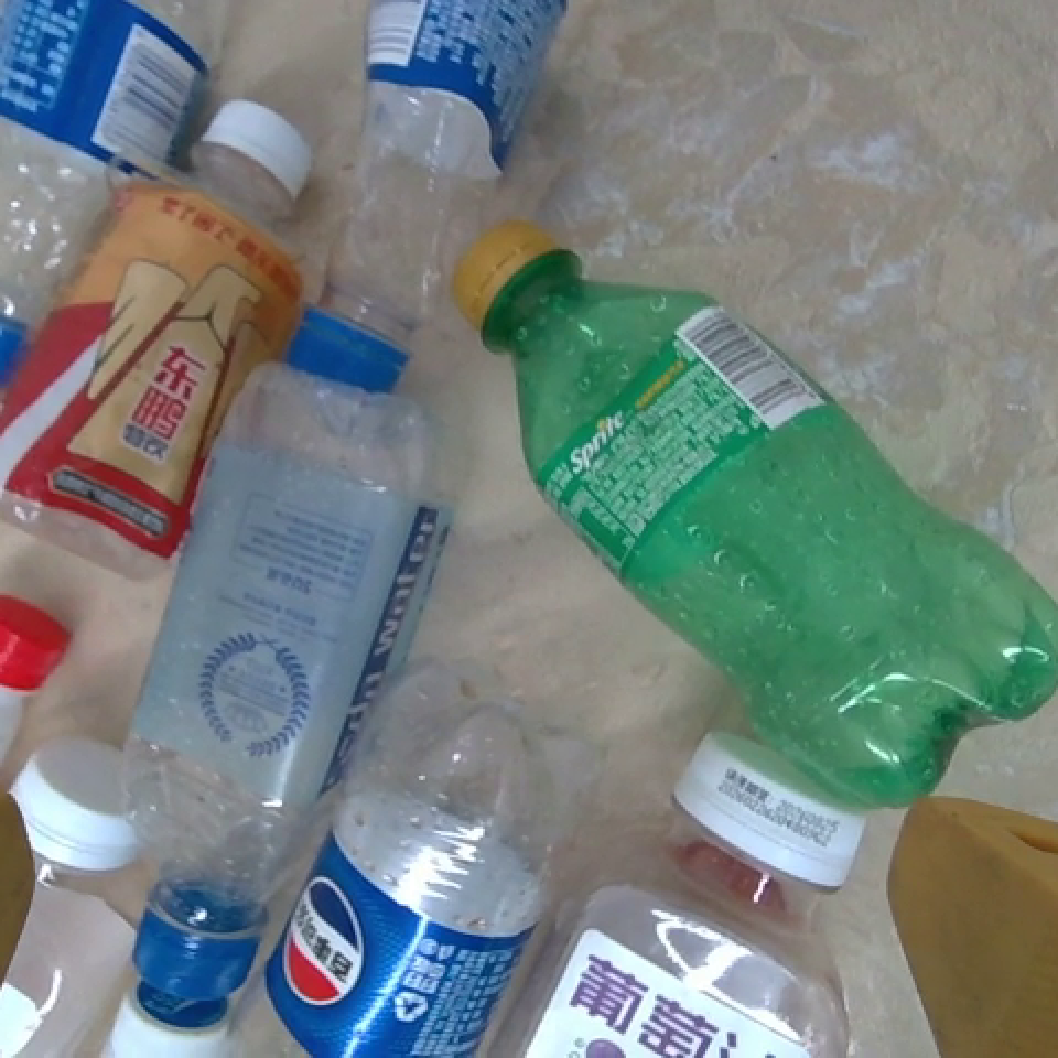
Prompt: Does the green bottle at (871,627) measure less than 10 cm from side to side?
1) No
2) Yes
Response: 2

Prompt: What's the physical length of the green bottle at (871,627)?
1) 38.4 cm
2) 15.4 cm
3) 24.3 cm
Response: 2

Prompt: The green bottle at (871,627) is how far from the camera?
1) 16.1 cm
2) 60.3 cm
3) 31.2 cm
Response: 1

